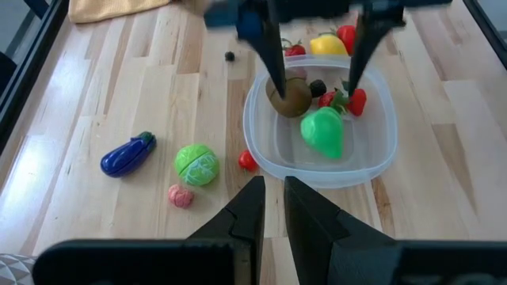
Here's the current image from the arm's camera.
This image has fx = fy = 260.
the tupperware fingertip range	8.5 inches
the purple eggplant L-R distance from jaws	Left 6.7 inches
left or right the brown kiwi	Right
